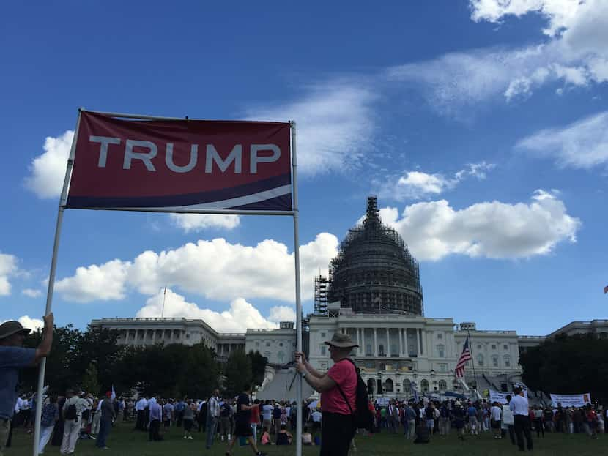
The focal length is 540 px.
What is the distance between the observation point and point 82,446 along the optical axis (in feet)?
70.1

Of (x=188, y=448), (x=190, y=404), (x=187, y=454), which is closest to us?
(x=187, y=454)

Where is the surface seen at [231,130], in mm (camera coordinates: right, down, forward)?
(-1356, -1832, 10109)

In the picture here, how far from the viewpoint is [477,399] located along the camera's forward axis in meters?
48.8

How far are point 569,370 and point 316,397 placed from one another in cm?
3279

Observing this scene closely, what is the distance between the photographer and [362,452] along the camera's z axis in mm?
18781

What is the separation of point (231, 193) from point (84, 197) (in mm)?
2520

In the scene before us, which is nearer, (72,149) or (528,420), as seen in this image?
(72,149)

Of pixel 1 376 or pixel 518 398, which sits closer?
pixel 1 376

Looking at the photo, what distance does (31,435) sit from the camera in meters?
26.4

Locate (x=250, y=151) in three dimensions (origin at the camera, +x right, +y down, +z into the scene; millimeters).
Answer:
(-1000, -1448, 10125)

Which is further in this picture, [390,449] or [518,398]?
[390,449]

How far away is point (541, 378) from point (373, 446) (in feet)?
199

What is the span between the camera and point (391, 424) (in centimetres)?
3728

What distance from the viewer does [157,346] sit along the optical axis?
65.9m

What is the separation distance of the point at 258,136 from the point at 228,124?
1.94 feet

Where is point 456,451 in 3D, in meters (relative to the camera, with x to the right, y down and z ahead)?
(5.52, 8.11, 19.52)

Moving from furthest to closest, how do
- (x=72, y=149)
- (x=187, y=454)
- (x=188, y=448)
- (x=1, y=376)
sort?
(x=188, y=448) > (x=187, y=454) > (x=72, y=149) > (x=1, y=376)

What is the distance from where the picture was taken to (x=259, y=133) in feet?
33.4

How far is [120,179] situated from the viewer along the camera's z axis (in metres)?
9.58

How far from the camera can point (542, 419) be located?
3306 centimetres

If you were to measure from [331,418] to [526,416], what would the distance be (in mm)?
13219

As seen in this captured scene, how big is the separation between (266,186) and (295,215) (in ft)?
2.69
